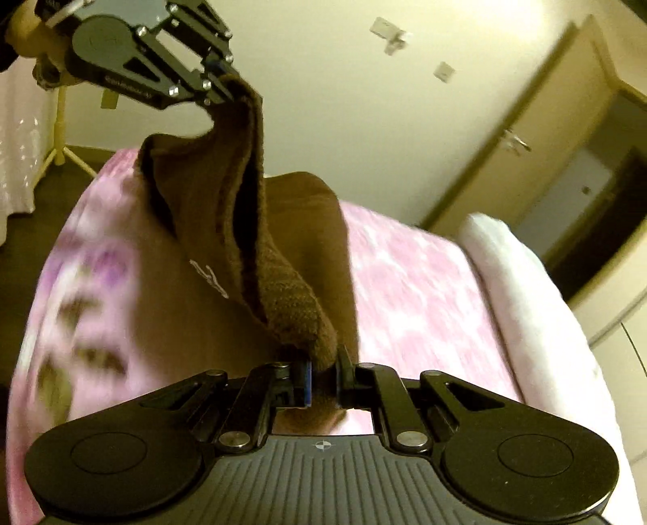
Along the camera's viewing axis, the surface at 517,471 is 40 millimeters out.
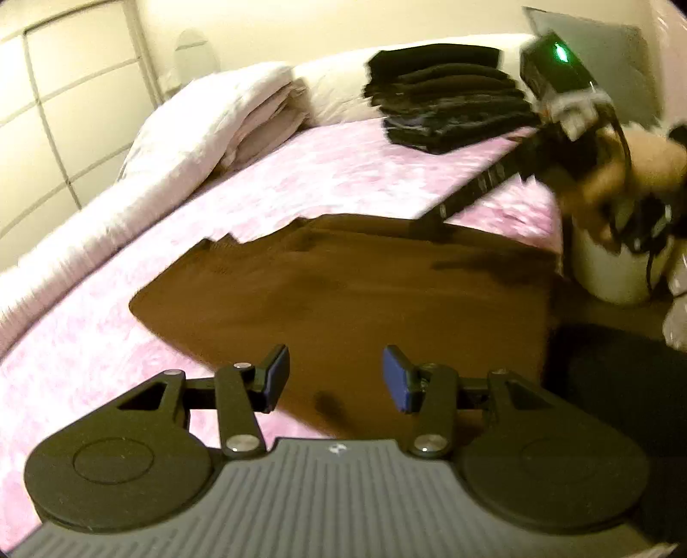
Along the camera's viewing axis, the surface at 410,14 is 901 millimeters out.
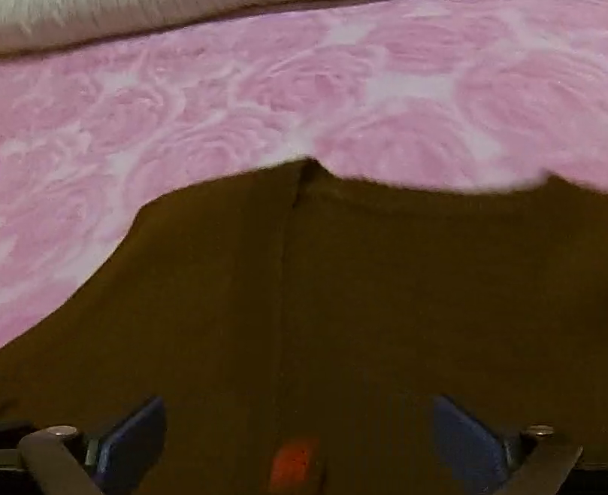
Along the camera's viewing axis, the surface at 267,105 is 476 millimeters out.
